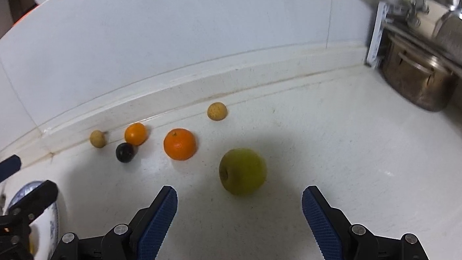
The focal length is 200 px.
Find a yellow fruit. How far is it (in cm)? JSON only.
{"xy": [217, 112], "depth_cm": 28.0}
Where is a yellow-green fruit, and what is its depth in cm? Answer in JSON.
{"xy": [242, 171], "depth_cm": 18.2}
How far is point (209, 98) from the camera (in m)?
0.327
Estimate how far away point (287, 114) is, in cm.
29.3
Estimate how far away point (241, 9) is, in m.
0.257
